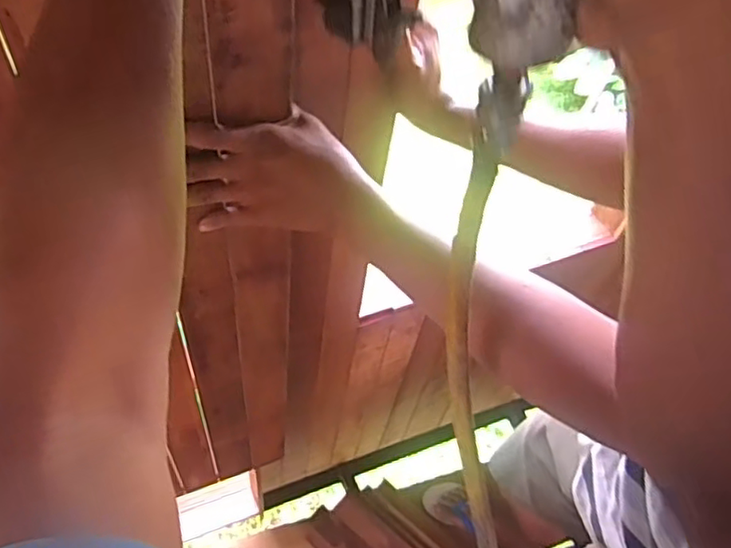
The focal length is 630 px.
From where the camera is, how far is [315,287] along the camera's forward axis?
2.974 feet

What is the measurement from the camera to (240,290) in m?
0.702

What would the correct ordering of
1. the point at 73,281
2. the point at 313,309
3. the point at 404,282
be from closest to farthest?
the point at 73,281 → the point at 404,282 → the point at 313,309

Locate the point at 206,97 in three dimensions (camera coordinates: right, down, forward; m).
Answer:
(-0.127, -0.135, 0.483)

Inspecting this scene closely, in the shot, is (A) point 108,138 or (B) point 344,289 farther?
(B) point 344,289

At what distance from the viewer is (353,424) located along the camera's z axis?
4.698 ft

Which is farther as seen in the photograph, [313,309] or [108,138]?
[313,309]

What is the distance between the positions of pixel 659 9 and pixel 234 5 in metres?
0.305

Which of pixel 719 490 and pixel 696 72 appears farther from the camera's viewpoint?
pixel 719 490

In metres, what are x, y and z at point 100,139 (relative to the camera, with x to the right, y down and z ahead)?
(-0.097, -0.048, 0.219)

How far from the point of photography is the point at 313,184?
1.707ft

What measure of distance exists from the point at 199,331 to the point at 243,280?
99 mm

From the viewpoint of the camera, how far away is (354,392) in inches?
49.88

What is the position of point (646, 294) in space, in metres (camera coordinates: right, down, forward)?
(0.122, 0.011, 0.303)

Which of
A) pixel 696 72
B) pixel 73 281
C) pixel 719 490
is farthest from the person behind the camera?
pixel 719 490

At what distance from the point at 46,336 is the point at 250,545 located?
1.354 m

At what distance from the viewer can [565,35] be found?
265 millimetres

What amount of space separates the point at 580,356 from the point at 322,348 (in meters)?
0.642

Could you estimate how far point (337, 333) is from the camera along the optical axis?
3.345 feet

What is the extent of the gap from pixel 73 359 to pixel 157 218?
0.215ft

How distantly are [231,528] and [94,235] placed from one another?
140.1cm

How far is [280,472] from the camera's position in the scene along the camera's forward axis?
57.57 inches

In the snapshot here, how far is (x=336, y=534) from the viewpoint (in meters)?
1.427
